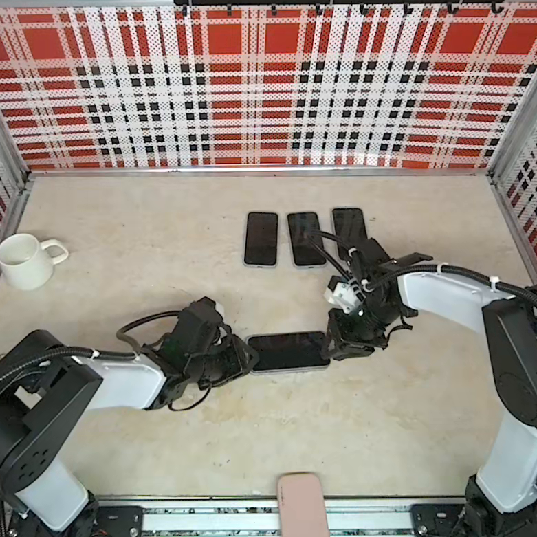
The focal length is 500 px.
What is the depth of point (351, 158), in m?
1.27
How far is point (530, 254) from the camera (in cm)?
113.5
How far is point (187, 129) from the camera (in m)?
1.20
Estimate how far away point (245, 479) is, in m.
0.80
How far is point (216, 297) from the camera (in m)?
1.01
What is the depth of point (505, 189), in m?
1.25
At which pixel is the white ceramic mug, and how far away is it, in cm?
(25, 262), 97.4 cm
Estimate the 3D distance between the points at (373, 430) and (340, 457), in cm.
7.3
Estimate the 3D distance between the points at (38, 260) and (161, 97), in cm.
43.7
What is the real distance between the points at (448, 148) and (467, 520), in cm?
82.3
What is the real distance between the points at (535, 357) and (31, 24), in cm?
98.6
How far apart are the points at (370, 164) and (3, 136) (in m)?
0.88
